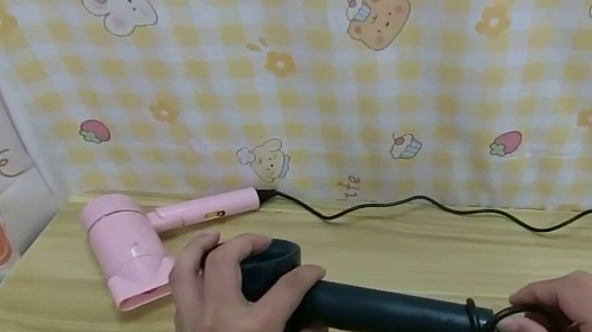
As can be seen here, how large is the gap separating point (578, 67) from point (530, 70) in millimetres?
50

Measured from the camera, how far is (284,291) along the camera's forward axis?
1.065ft

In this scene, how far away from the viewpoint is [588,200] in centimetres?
63.9

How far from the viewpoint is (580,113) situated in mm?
562

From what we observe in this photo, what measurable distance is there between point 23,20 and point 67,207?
0.841 feet

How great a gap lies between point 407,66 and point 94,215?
0.390 meters

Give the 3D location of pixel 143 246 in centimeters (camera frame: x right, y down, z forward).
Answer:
(-16.0, 9.7, 59.9)

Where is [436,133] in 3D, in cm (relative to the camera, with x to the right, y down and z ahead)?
(16.7, -4.4, 61.1)

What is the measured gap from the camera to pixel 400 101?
593 millimetres

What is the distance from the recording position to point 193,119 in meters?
0.663

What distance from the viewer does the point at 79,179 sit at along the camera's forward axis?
0.749 meters

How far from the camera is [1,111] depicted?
0.645 metres

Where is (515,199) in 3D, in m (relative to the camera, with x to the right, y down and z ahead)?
(0.290, 0.048, 0.660)

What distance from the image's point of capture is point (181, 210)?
662mm

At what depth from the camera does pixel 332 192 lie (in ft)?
2.314
